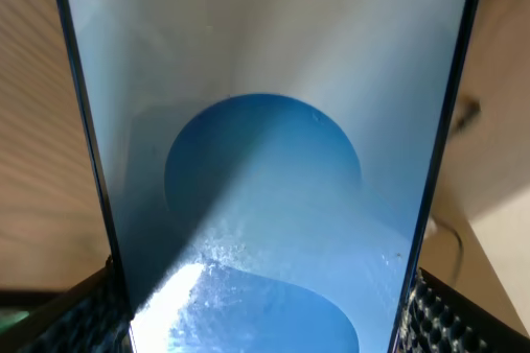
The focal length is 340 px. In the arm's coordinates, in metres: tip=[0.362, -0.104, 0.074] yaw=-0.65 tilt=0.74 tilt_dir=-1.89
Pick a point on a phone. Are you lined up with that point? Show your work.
Phone: at (267, 86)
Going straight down, the gripper lands at: (262, 285)
Error right in the picture ≈ 0.009 m
Error up in the picture ≈ 0.047 m
Picture right, in the arm's axes = (cos(yaw), sin(yaw)) = (cos(-0.65), sin(-0.65)) = (0.796, -0.605)
Picture up, in the arm's axes = (-sin(yaw), cos(yaw)) = (0.605, 0.796)
Move = error right * picture right + error up * picture up = 0.009 * (0.796, -0.605) + 0.047 * (0.605, 0.796) = (0.036, 0.032) m
Target = tip + move = (0.362, -0.104) + (0.036, 0.032) = (0.398, -0.072) m
Distance to move = sqrt(0.036^2 + 0.032^2) = 0.048 m
Lined up (within 0.02 m)? 0.048 >= 0.02, so no
